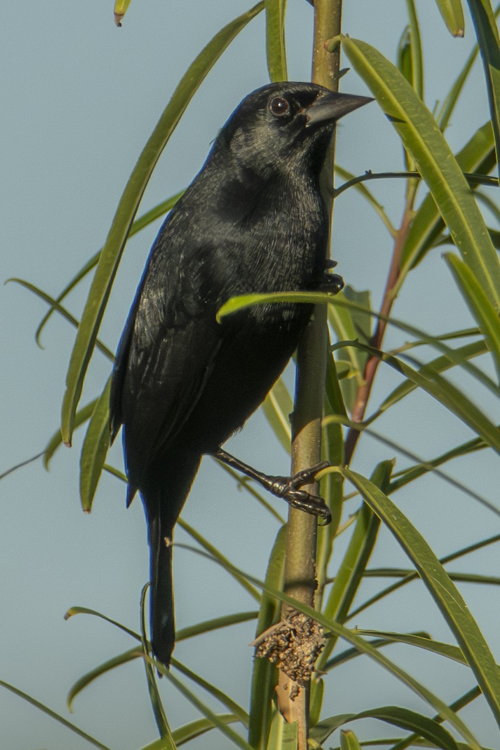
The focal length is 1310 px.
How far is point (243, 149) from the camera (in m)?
0.48
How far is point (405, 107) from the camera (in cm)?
33.9
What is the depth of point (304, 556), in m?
0.35
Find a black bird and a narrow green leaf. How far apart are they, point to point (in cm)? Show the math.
Black bird: pixel (187, 294), depth ~ 46.3 cm
Narrow green leaf: pixel (354, 559), depth ~ 38.1 cm
Gap across the image ~ 9.7 cm
Depth gap = 46.3 - 38.1 = 8.2 cm
Total distance = sqrt(gap across the image**2 + depth gap**2) = sqrt(9.7**2 + 8.2**2) = 12.7 cm
